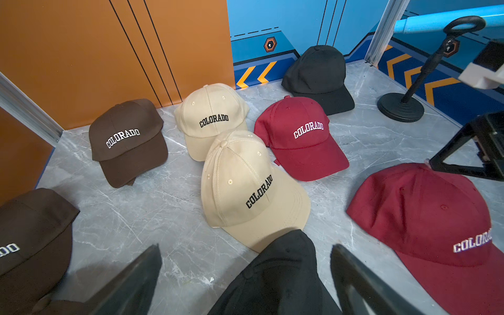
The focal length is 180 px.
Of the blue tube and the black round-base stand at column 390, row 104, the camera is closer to the blue tube.
